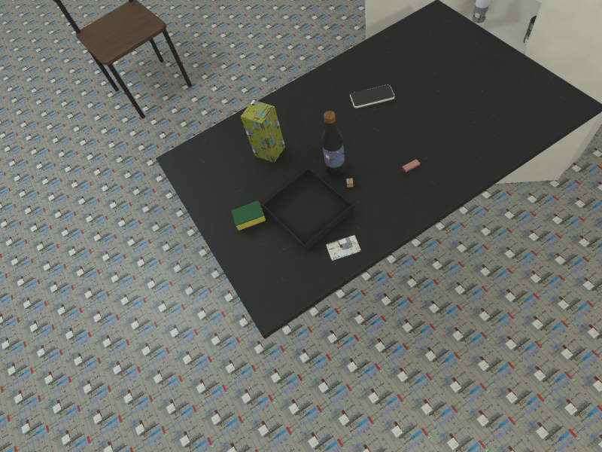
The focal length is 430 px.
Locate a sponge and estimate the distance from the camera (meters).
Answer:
[247, 215], 1.262 meters

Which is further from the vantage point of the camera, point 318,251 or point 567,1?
point 567,1

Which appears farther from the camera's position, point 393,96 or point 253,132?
point 393,96

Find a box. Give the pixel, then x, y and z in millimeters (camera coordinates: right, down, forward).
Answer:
(263, 130), at (-109, -279, 1258)

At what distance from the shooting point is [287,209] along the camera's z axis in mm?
1289

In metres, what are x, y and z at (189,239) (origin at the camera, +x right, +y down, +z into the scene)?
(-0.600, 0.071, 2.303)

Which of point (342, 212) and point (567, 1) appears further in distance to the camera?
point (567, 1)

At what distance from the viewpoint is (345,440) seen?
5.659ft

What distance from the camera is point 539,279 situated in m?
1.934

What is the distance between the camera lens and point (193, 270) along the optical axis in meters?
2.204

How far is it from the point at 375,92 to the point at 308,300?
768 millimetres

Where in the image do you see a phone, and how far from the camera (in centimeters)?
(372, 96), 146.2 centimeters

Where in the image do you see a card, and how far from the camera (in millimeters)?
(343, 248), 1202 millimeters

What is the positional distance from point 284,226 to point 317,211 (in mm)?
113

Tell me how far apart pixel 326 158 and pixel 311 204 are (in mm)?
144

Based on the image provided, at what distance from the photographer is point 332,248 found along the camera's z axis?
3.957 ft

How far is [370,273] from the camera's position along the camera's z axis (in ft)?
6.758

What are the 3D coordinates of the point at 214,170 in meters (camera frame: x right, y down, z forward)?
(-0.286, -0.182, 1.409)

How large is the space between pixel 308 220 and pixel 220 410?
1069 mm

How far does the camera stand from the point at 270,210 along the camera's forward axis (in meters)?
1.296

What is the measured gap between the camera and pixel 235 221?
4.127 feet
